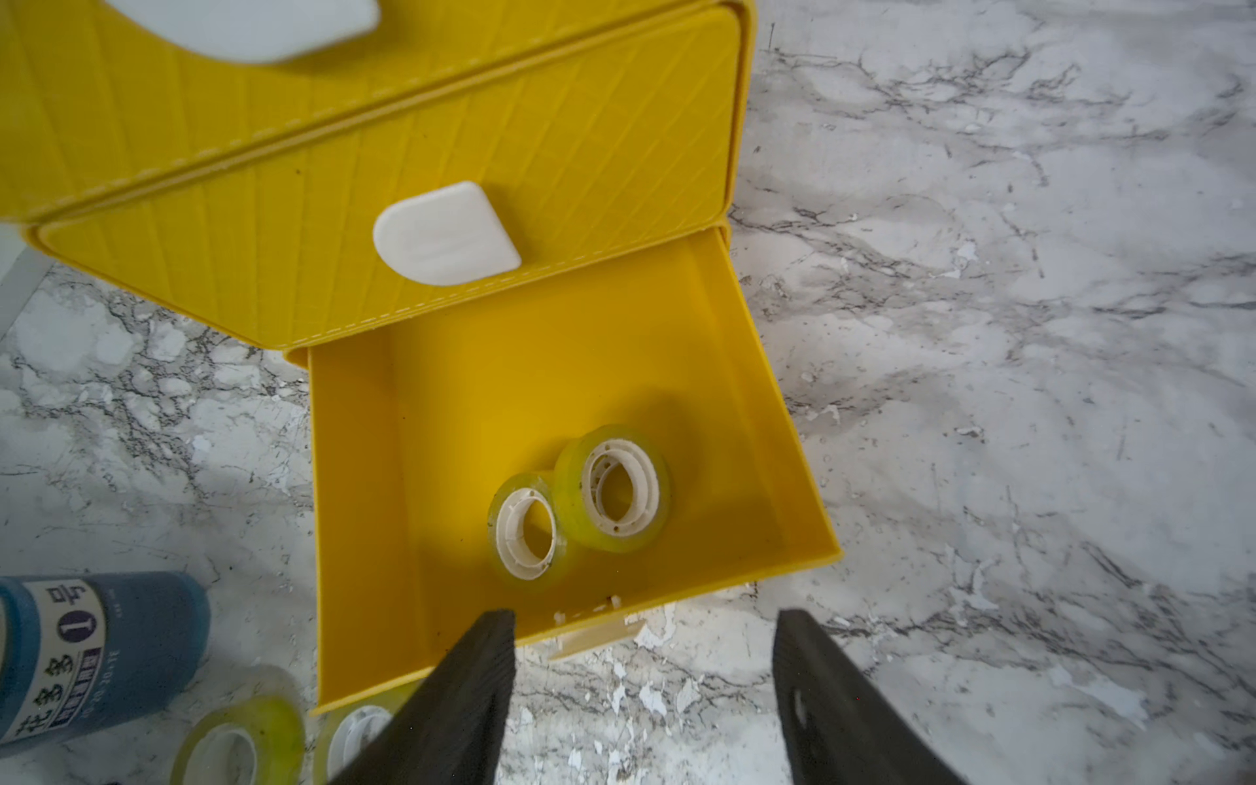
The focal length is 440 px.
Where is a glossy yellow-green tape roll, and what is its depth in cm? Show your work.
Pixel: (617, 445)
Endpoints: (553, 488), (670, 488)
Span in the image = 670 - 553 = 117 px
Physical span ≈ 4.8 cm
Distance = focal length * physical span / span in the image = 440 * 4.8 / 117 = 18.1 cm
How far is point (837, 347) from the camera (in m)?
0.23
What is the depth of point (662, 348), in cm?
23.2
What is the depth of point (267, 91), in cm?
9.0
